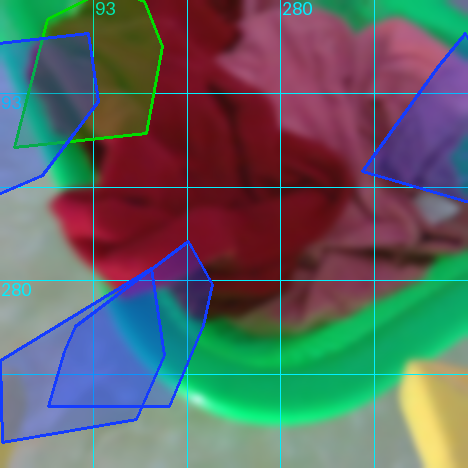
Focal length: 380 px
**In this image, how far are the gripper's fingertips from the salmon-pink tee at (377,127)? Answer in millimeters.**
225

